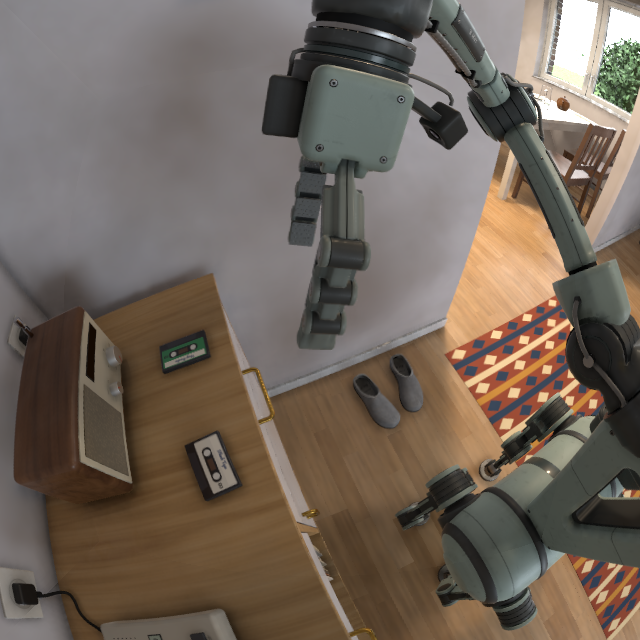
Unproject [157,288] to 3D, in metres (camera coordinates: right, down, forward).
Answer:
(-0.408, -0.079, 0.749)

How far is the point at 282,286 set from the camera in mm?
928

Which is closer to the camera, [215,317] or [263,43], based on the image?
[263,43]

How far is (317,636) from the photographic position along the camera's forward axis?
0.967 feet

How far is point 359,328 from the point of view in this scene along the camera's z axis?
1.262 m

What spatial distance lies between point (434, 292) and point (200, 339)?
100.0 centimetres

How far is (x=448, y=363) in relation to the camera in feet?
4.642

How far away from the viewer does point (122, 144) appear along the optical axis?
468 mm

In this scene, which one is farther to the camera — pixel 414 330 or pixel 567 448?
pixel 414 330

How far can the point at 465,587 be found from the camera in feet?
1.493

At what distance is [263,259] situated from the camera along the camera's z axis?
82.6cm

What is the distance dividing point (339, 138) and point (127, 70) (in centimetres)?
52.8

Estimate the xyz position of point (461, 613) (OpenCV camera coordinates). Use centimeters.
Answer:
(51.2, 106.2, 76.0)

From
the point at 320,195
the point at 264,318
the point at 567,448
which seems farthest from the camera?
the point at 264,318

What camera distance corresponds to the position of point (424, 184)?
0.838m

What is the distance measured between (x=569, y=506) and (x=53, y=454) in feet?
2.524

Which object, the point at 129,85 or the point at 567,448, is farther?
the point at 567,448

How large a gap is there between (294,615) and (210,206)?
76.1cm

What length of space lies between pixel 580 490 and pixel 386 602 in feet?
2.958

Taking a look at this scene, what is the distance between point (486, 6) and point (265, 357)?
1.282 metres

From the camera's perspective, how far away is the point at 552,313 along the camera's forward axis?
60.74 inches

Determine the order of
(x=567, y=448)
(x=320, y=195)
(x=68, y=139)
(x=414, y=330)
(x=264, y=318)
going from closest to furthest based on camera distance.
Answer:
(x=320, y=195), (x=68, y=139), (x=567, y=448), (x=264, y=318), (x=414, y=330)

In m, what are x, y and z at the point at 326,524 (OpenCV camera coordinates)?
(0.024, 0.748, 1.033)
